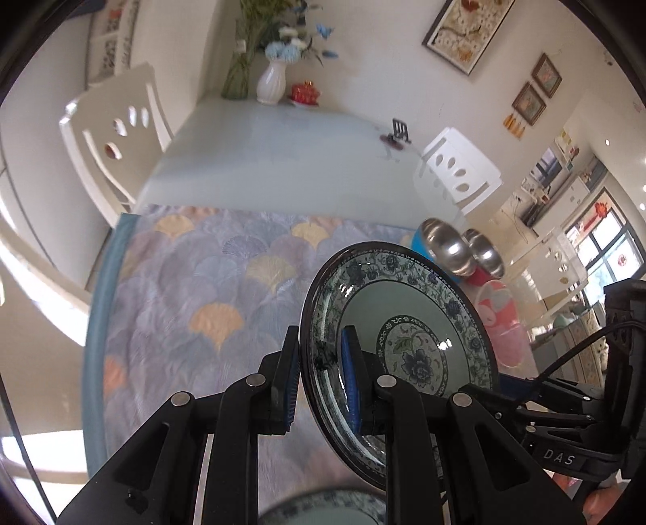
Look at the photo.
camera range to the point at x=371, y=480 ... 0.083 metres
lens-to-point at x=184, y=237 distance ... 0.280 metres
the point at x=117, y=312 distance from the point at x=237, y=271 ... 0.152 metres
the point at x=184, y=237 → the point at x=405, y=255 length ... 0.259 metres
